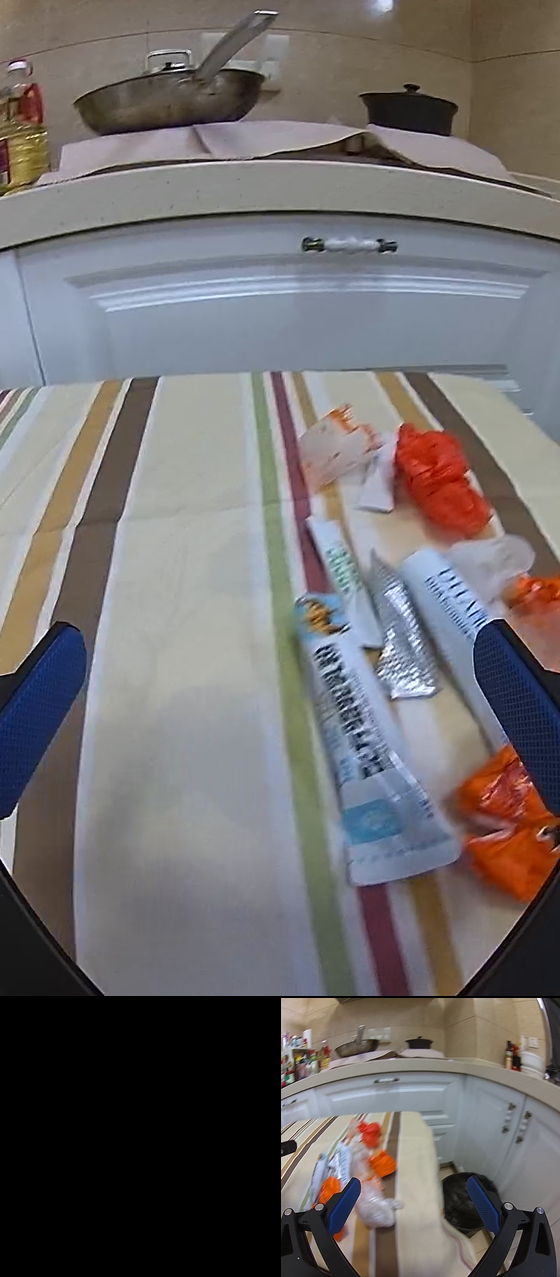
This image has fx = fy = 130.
Q1. Kindly provide the distance between the bin @ [462, 1204] and the spot at [411, 1179]. Reply in plain English.
A1. Best guess: 38.3 cm.

Q2. How far back is the spot at [454, 1139] relative to the bin @ [462, 1204], as seen by the camera? Reply in plain English.
A2. Something like 37.7 cm.

Q3. Estimate the camera's range to the spot at [515, 1194]. Reply in plain English.
A3. It's about 37.8 cm away.

Q4. Camera-to-spot at [380, 1176] range? Reply in plain English.
A4. That's 21.7 cm.

Q5. Can you measure the spot at [380, 1176] to the spot at [515, 1194]? Reply in plain English.
A5. Looks like 49.0 cm.

Q6. I need the depth offset of the spot at [349, 1064] relative to the spot at [324, 1142], please. Reply in plain English.
A6. 18.6 cm more distance.

Q7. I'd like to know which is nearer the camera: the spot at [487, 1233] or the spot at [411, 1179]. Reply in plain English.
A7. I'd say the spot at [411, 1179].

